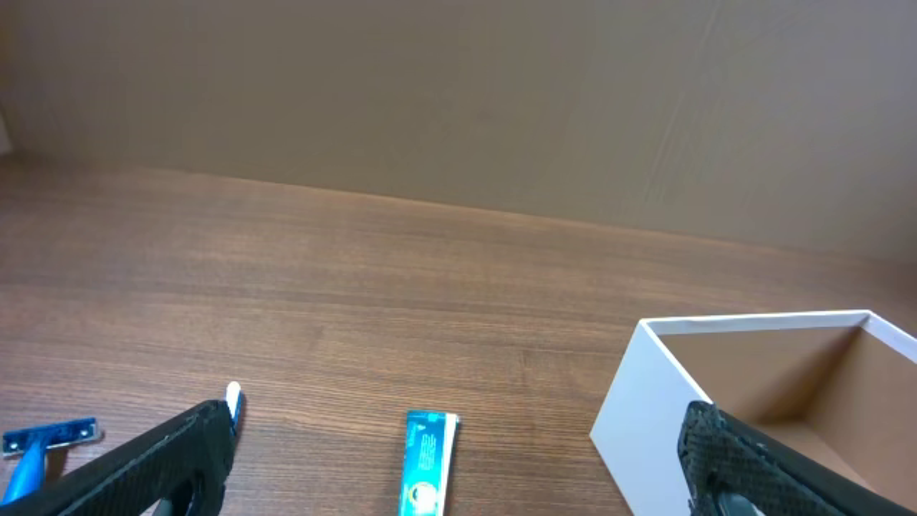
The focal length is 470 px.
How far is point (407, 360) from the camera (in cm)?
35.4
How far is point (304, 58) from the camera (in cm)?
52.4
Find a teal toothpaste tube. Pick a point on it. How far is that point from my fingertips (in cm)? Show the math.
Where the fingertips would meet: at (455, 424), depth ≈ 9.5 cm
Teal toothpaste tube: at (431, 424), depth ≈ 29.4 cm
Ahead = object depth - fingertip depth = 29.4 - 9.5 = 19.9 cm
Right of the fingertips ≈ -1.7 cm
Down from the fingertips ≈ 7.1 cm
Total distance = √(ahead² + right² + down²) = √(19.9² + (-1.7)² + 7.1²) = 21.2 cm
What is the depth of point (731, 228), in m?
0.643
